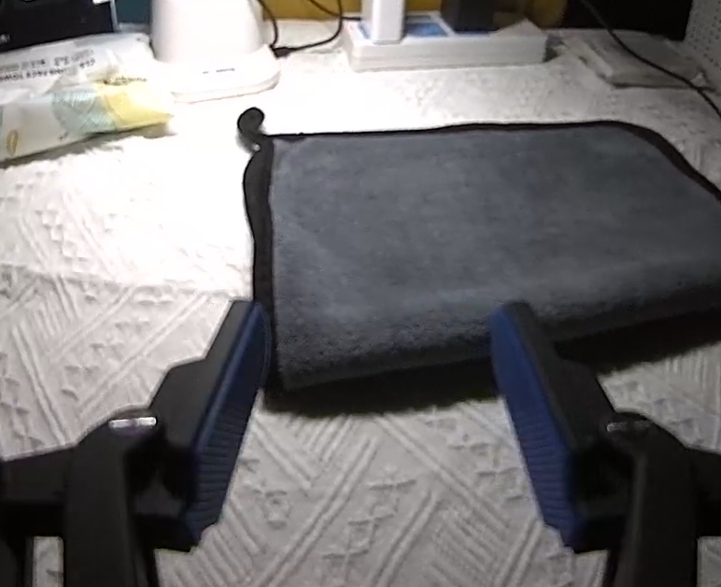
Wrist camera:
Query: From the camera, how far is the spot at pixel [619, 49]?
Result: The estimated depth of the spot at pixel [619, 49] from the camera is 48.5 centimeters.
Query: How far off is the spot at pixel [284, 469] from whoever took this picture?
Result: Relative to the camera, the spot at pixel [284, 469] sits at a depth of 22.2 centimeters.
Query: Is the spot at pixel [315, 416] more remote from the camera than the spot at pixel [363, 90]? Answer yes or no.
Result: no
